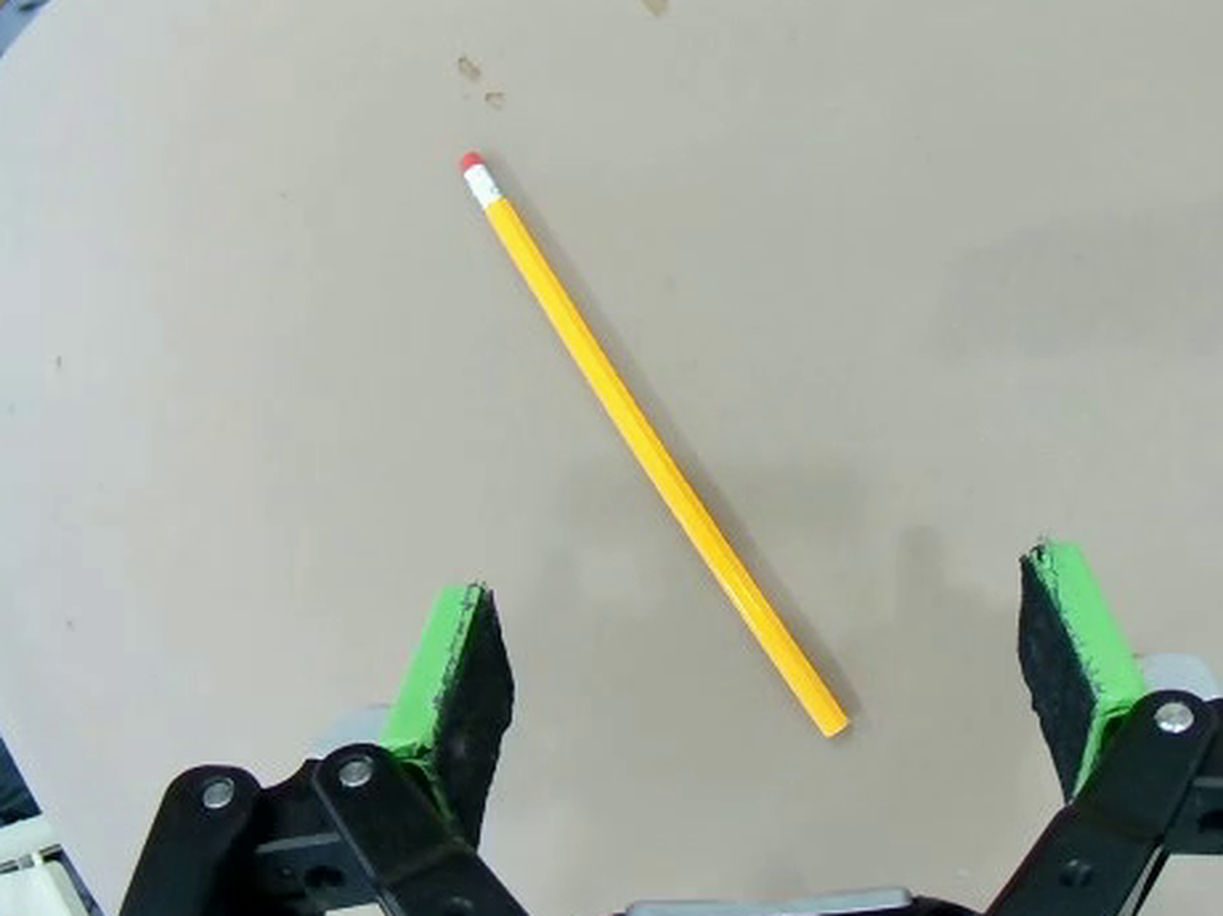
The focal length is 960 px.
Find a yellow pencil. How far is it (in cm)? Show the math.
Position in the image: (656, 447)
Opposite edges: (463, 161), (838, 734)
Size in the image = √((838 − 463)² + (734 − 161)²) = 685 px
Actual size ≈ 18.5 cm
Distance = focal length × actual size / size in the image = 960 × 18.5 / 685 = 25.9 cm
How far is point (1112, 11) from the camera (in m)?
0.243
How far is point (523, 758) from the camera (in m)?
0.249
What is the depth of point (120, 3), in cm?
29.8
